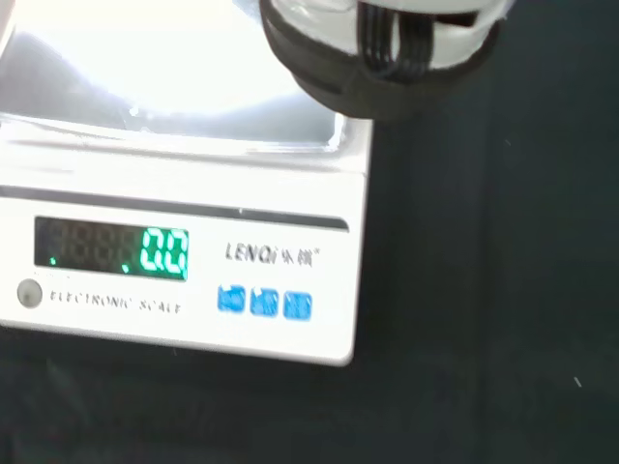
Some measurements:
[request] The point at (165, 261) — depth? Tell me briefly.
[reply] Somewhere near 11.2 inches.
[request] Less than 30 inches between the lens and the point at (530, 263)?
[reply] Yep.
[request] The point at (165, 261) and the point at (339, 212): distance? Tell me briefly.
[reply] Approximately 3.4 inches.
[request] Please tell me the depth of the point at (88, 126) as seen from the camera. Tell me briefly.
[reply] The depth is 10.9 inches.
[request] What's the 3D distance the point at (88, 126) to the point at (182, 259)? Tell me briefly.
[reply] About 3.0 inches.
